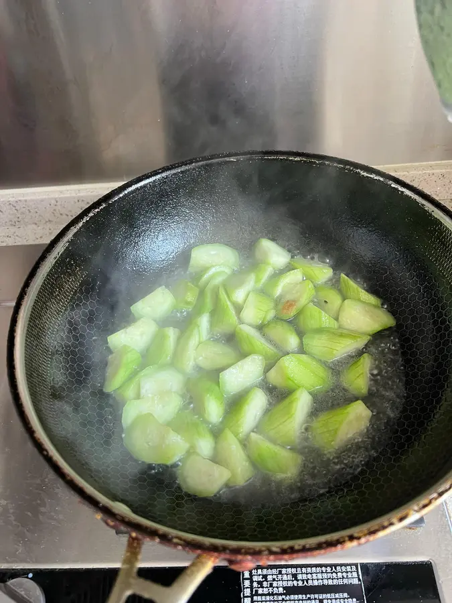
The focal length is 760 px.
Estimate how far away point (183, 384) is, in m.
0.547
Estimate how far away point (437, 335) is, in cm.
53.9
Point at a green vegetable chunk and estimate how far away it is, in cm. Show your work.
Location: (333, 343)
Edge pixels: (303, 344), (368, 340)
Size in pixels = √((368 − 303)² + (344 − 340)²) = 65 px
Actual size ≈ 4.8 cm
Distance from the camera = focal length × actual size / size in pixels = 760 × 4.8 / 65 = 56.1 cm
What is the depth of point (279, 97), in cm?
61.3
